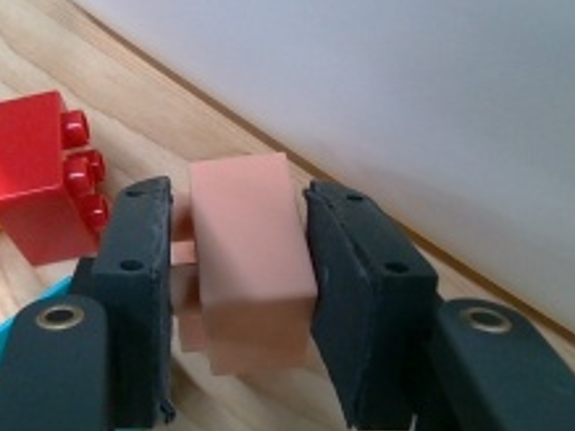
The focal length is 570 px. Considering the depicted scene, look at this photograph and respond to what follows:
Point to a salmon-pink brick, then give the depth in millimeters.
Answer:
(248,290), 90 millimeters

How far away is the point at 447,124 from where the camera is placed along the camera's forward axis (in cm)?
10.5

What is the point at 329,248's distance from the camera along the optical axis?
0.091 metres

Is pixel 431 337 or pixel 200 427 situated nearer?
pixel 431 337

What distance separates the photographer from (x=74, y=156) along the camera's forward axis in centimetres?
13.3

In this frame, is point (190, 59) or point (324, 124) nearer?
point (324, 124)

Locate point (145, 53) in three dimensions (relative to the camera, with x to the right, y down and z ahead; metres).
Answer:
(-0.048, -0.055, 0.188)

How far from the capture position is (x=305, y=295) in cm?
9.2

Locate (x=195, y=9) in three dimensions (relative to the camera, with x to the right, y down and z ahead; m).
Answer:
(-0.022, -0.049, 0.134)

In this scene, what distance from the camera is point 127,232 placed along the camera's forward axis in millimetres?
83

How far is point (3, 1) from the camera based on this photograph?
203 mm

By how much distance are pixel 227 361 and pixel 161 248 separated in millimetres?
31

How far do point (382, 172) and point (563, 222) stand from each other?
0.122ft

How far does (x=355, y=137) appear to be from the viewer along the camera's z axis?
12.7 cm

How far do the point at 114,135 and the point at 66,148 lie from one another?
1.32 inches

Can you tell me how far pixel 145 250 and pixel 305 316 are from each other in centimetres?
3.1

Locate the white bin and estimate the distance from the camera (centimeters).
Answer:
(452,53), 9.3 centimeters

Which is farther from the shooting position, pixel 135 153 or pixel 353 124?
pixel 135 153

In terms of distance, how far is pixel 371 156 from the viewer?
0.128 metres
